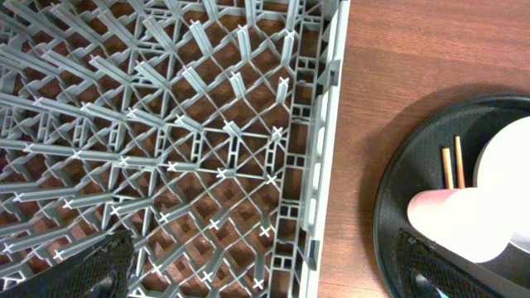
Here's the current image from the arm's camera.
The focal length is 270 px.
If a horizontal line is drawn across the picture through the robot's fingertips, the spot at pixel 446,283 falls below it.
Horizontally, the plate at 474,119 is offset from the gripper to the right.
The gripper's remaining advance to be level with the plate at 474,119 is 284 mm.
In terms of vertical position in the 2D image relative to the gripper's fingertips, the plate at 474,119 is further up.
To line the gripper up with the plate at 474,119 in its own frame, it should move 292 mm right and 54 mm down.
